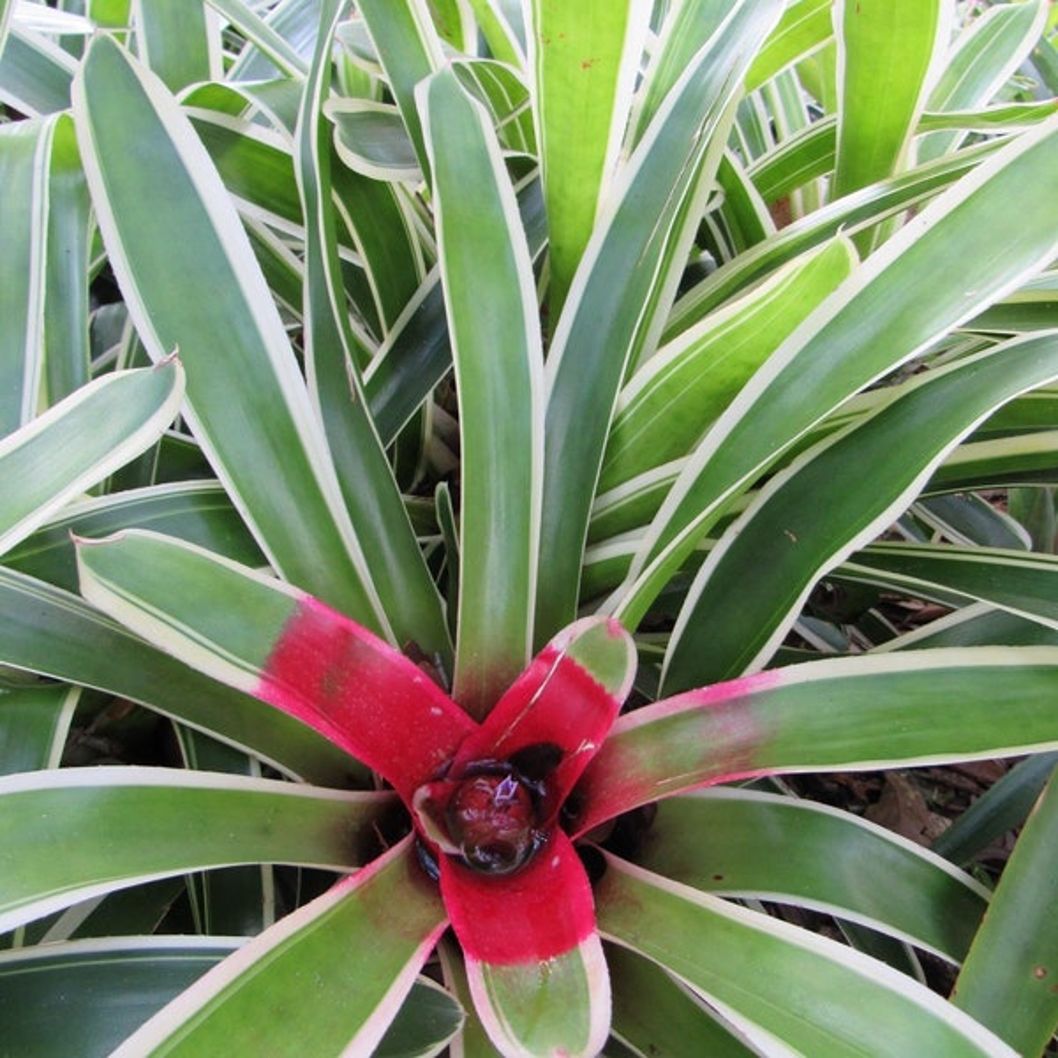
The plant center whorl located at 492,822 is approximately 1.7 inches in width.
